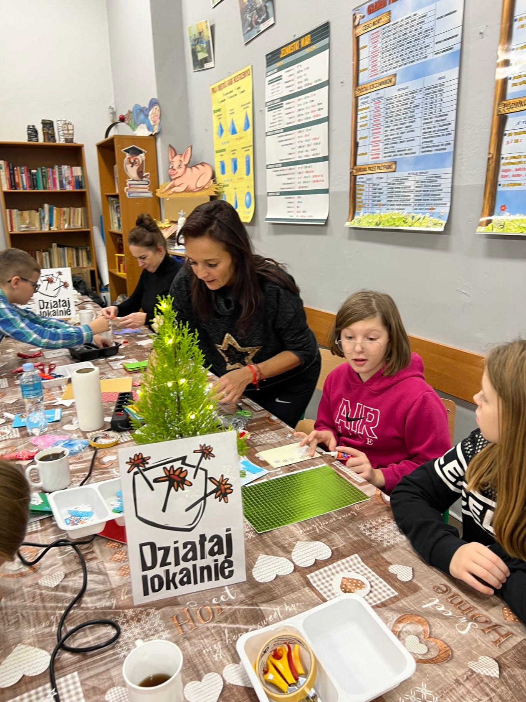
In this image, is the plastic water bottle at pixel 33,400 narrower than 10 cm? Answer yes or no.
Yes.
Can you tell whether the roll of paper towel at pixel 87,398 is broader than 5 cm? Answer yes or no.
Yes.
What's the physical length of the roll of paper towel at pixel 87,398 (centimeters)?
Approx. 19 cm.
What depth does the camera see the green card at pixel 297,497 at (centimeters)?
Approx. 155 cm.
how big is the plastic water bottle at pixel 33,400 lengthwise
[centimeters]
Approx. 24 cm.
